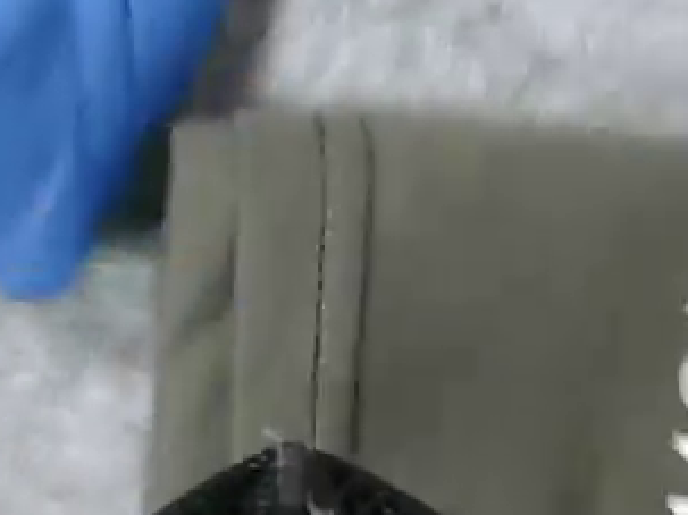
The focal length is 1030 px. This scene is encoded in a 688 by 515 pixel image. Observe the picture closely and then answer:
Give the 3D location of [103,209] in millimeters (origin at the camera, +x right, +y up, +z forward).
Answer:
(-30, 6, 127)

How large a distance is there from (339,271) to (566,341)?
0.030 meters

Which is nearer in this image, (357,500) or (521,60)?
(357,500)

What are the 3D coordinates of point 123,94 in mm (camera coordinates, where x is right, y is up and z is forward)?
(-25, 19, 120)

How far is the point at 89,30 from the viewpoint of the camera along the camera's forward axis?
0.381 feet

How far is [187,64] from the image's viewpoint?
131 millimetres

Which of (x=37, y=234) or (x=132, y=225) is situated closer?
(x=37, y=234)

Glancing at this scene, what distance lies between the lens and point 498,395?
12.8 cm

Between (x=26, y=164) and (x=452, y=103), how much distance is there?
2.30 inches

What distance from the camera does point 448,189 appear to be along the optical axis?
13.1cm

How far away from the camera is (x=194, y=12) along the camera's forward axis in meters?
0.126

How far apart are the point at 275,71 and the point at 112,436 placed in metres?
0.055

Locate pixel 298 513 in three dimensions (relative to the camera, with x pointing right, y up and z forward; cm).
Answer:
(-0.5, -2.9, 11.6)

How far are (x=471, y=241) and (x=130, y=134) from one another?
0.044 metres

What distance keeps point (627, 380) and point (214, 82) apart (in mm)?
68

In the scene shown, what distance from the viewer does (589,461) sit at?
12.8cm

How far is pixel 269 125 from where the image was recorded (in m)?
0.134

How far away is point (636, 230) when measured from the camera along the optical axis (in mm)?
129

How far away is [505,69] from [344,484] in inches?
2.46

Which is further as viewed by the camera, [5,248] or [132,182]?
[132,182]

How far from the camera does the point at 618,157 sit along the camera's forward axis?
0.131 metres
